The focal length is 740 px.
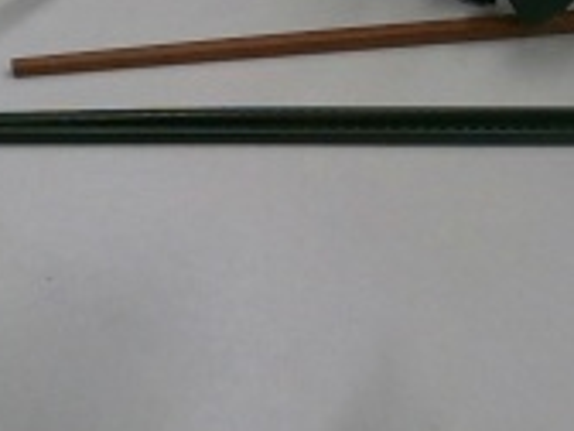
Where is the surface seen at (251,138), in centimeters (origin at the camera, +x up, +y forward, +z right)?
(2.1, 21.1, -1.1)

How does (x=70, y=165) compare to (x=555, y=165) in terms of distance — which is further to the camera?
(x=555, y=165)

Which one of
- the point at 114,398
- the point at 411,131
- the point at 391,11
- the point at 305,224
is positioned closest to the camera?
the point at 114,398

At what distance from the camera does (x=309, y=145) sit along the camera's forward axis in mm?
217

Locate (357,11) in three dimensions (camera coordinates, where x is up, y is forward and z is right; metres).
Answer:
(0.071, 0.275, 0.023)

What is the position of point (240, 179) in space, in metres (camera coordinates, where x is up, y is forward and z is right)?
(0.009, 0.200, -0.013)

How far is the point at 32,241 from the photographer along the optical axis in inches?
6.67

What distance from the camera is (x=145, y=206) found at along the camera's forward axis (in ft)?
0.61

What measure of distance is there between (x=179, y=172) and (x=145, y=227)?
2.2 centimetres

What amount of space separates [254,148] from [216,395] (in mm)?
81

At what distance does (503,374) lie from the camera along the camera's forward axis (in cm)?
17.6

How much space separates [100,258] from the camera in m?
0.17

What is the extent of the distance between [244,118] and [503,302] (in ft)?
0.28

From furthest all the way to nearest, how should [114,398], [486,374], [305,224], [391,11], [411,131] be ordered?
1. [391,11]
2. [411,131]
3. [305,224]
4. [486,374]
5. [114,398]

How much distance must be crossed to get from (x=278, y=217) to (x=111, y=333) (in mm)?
57

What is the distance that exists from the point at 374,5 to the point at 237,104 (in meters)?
0.09

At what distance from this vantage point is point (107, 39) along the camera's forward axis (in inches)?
9.09

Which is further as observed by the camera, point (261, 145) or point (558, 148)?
point (558, 148)

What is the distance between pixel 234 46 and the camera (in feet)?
0.78

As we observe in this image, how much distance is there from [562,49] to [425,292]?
0.14 meters

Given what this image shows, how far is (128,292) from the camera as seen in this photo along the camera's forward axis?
6.53 inches

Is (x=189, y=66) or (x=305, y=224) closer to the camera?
(x=305, y=224)

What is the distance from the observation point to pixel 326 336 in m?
0.17
